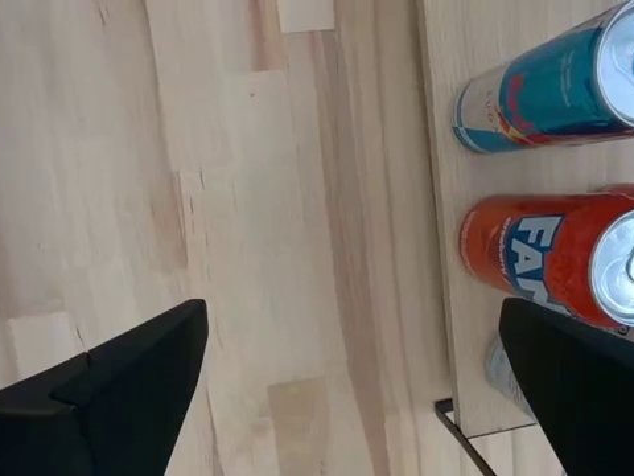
> Is the distance from the camera to the point at x=300, y=81 smaller than the distance from the camera to the point at x=567, y=433? (Y/N)
N
> The point at x=318, y=39 is less than 200 mm from camera, true? (Y/N)
N
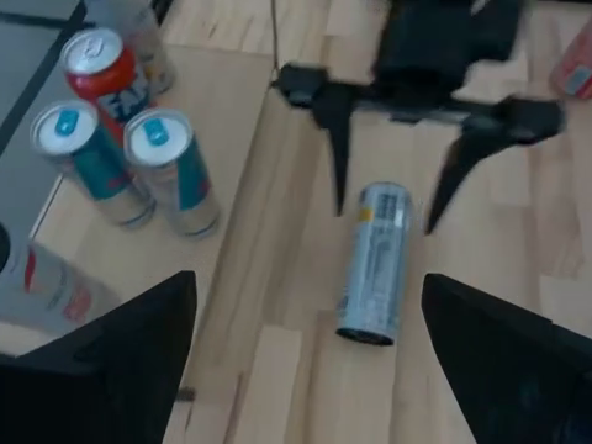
> Is the distance from the camera to the point at x=40, y=170 smaller than the distance from the camera to the point at x=270, y=48? (Y/N)
N
> The point at x=36, y=297 is less than 580 mm from camera, true? (Y/N)
Y
